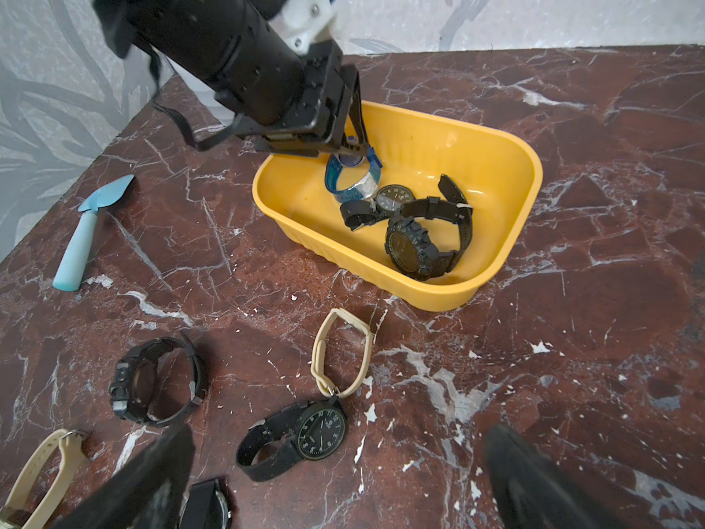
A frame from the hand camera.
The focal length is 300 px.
Question: Pick the nearer of the spot at pixel (5, 491) and the spot at pixel (507, 49).
Answer: The spot at pixel (5, 491).

Question: From where the camera stands, is the spot at pixel (116, 127) or the spot at pixel (186, 221) closer?
Answer: The spot at pixel (186, 221).

Question: How far does the spot at pixel (1, 359) lie from the point of view of this shot? Answer in centimetres. A rough figure will do. Write numbers in words.
Answer: Thirty-three centimetres.

Question: Quick one: depth of the spot at pixel (11, 333)? Answer in centimetres. A rough figure will do. Write numbers in words.
Answer: Thirty-five centimetres.

Question: How far is the spot at pixel (530, 340) from me, looking through this camera? Answer in centimetres. A rough figure will do. Write numbers in words.
Answer: Twenty-five centimetres.

Question: If you stretched a string from the spot at pixel (5, 491) straight to the spot at pixel (116, 127), how long would it be? Answer in centimetres. A rough figure will do. Write numbers in words.
Answer: Sixty centimetres.

Question: Give the 3D distance separating the spot at pixel (530, 340) and the spot at pixel (1, 359). Answer in centimetres. A rough figure will do. Write numbers in words.
Answer: Fifty-seven centimetres.

